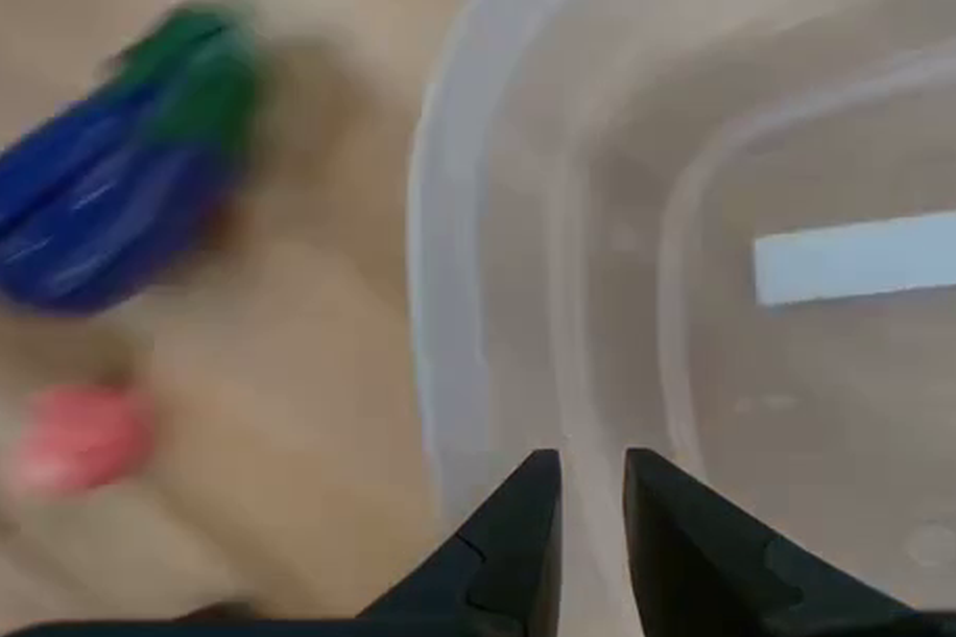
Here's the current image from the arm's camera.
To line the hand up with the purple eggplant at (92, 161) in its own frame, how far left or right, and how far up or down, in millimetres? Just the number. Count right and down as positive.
-90, -47
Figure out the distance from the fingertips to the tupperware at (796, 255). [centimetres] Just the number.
5.6
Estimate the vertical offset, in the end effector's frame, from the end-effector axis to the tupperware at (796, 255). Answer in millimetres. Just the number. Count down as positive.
-30
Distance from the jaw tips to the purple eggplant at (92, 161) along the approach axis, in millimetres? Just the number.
30
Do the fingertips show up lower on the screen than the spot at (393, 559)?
no
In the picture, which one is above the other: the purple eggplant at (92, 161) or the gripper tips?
the purple eggplant at (92, 161)
